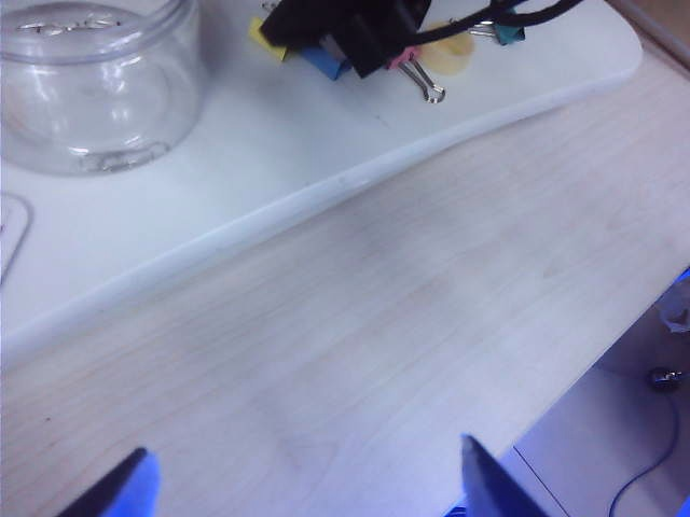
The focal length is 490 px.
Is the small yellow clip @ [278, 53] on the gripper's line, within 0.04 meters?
no

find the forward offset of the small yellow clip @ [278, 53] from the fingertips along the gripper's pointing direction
approximately 8.8 inches

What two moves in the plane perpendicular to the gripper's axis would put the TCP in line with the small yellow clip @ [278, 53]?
left: 1.3 inches; up: 1.9 inches

